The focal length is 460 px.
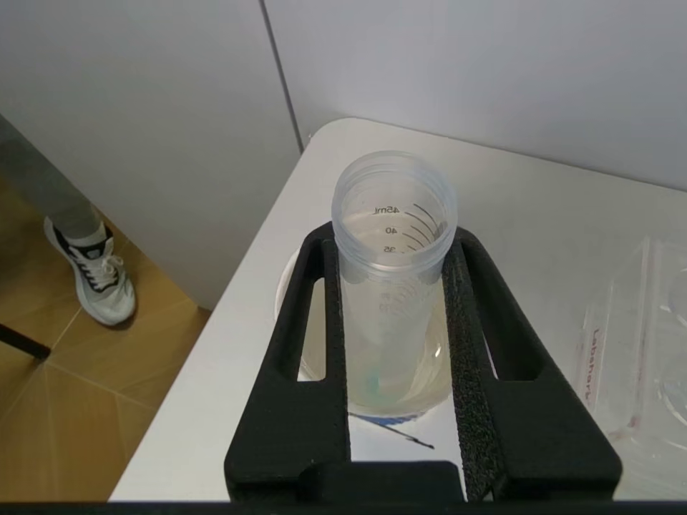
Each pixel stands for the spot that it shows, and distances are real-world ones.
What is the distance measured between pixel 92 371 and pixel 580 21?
1.163m

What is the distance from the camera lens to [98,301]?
1096mm

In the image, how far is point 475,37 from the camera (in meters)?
0.253

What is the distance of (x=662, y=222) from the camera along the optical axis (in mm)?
281

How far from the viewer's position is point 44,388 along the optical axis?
1.069 m

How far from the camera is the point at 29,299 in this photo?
1193 millimetres

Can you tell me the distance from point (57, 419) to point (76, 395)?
5.9 centimetres

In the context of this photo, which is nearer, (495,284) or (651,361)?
(495,284)

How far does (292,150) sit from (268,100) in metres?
0.056

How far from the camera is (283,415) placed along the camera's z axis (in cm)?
7.4

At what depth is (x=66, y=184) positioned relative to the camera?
910 mm

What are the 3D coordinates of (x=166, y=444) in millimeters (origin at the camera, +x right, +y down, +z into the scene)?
(-99, 104, 259)

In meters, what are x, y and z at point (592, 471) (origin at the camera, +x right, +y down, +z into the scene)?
(0.035, 0.030, 0.064)

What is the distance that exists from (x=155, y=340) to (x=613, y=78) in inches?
42.34

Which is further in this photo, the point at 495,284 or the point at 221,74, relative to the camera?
the point at 221,74

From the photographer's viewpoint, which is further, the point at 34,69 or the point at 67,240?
the point at 67,240

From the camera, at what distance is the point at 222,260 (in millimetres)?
768
